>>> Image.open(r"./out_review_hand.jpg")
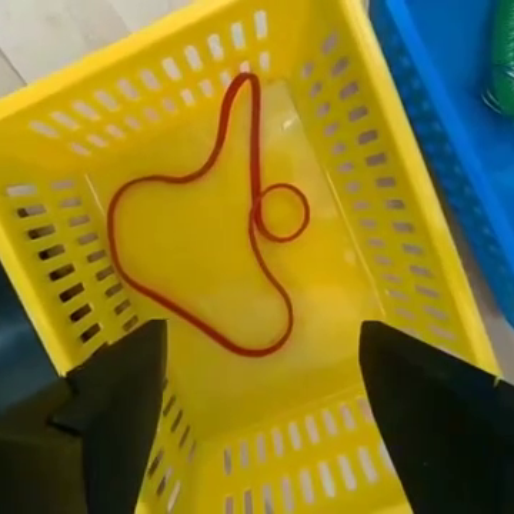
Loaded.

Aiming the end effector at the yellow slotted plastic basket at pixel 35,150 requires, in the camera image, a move up.
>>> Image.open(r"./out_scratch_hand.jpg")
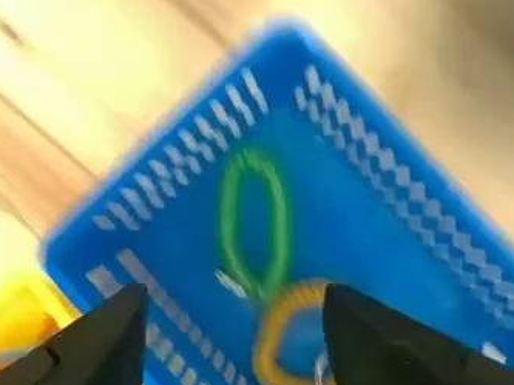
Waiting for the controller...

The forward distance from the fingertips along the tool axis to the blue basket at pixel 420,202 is 0.060 meters.
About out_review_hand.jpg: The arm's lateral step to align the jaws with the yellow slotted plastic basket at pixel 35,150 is 0.068 meters left.
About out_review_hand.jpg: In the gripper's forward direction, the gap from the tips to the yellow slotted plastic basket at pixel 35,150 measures 0.051 meters.
